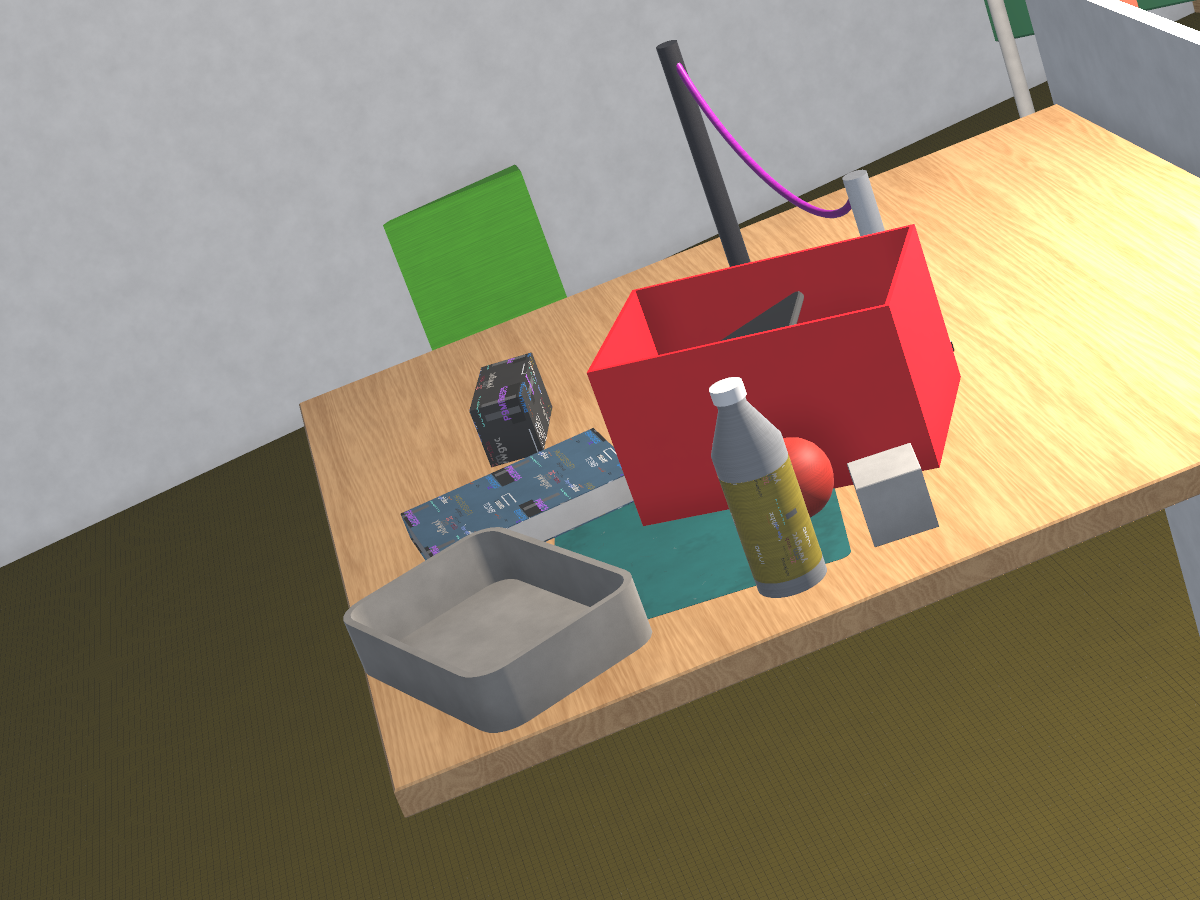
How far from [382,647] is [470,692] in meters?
0.155

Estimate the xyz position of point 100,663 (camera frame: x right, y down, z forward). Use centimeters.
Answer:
(-97.9, 41.8, 471.2)

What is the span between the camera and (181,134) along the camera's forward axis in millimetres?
5296

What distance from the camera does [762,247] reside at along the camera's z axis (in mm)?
2979

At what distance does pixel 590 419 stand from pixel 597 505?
0.266 metres

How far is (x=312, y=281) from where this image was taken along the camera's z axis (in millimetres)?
5487

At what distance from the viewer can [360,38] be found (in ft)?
17.667

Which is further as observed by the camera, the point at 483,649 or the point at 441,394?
the point at 441,394

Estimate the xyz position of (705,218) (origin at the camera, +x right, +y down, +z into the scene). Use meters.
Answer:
(0.254, -0.558, 5.799)

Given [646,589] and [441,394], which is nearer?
[646,589]

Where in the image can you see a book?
(527, 496)

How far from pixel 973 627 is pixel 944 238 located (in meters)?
1.058

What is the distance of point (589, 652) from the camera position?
6.870 ft

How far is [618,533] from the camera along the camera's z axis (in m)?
2.356

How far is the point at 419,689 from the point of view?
2161 millimetres

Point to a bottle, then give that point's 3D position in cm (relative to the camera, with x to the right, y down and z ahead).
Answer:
(763, 496), at (14.1, 4.0, 207.8)

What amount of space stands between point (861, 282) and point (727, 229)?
32.2 cm

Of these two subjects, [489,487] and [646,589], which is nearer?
[646,589]

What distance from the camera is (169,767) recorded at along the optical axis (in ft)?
13.763
